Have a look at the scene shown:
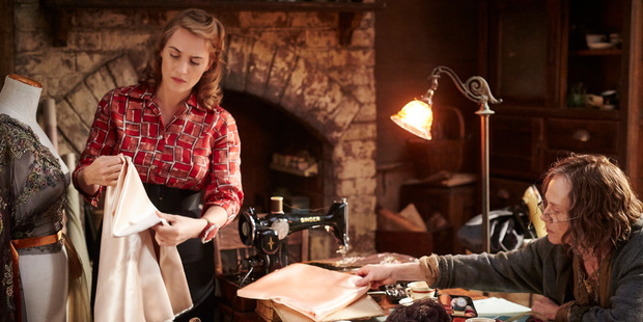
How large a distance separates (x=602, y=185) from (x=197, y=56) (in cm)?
133

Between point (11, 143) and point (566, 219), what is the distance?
162 cm

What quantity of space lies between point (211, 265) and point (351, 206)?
248 cm

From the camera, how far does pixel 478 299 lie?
8.24 feet

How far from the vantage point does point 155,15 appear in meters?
4.19

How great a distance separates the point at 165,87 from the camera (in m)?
2.54

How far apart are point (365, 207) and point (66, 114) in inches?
82.5

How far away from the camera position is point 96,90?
4.06m

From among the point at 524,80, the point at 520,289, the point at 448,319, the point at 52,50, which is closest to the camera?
the point at 448,319

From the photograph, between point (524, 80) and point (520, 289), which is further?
point (524, 80)

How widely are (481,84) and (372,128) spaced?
79.0 inches

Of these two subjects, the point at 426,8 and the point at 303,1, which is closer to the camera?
the point at 303,1

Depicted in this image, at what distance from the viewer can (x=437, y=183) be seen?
5.46 m

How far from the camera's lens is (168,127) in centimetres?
252

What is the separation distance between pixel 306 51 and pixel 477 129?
72.9 inches

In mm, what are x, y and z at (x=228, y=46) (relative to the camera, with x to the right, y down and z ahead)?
(-549, -678, 4387)

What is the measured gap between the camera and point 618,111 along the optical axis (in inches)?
186

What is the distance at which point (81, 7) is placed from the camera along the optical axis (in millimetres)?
3854

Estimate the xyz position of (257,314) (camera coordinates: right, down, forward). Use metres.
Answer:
(-0.21, 0.51, 2.45)

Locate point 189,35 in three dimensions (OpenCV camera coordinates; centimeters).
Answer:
(-44, -41, 245)

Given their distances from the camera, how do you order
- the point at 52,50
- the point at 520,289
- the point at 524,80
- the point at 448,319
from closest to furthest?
1. the point at 448,319
2. the point at 520,289
3. the point at 52,50
4. the point at 524,80

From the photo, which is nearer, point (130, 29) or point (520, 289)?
point (520, 289)

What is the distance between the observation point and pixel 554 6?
5.03 meters
